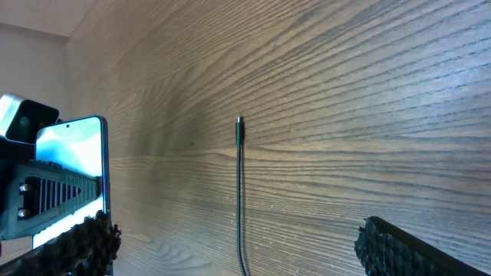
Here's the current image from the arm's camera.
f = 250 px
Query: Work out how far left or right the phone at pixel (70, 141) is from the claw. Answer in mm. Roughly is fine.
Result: 168 to the left
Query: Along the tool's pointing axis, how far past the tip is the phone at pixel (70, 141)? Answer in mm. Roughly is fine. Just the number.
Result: 143
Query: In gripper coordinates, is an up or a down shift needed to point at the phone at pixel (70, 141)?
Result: down
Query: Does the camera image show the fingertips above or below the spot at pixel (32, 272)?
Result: above
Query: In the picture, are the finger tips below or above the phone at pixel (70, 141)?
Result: below
